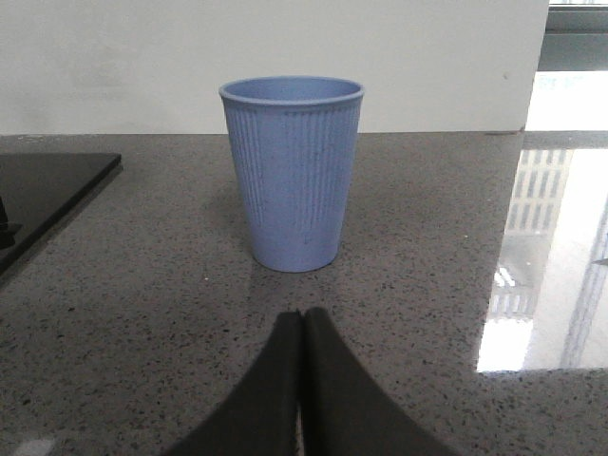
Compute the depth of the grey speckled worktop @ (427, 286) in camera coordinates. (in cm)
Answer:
Around 27.6 cm
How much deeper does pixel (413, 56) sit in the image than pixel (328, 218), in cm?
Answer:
Around 26.5 cm
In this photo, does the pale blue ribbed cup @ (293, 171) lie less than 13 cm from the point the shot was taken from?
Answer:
No
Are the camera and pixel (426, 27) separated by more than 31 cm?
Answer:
Yes
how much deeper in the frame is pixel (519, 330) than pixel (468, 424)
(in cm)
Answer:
Around 5.4 cm
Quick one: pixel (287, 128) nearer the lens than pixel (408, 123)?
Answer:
Yes
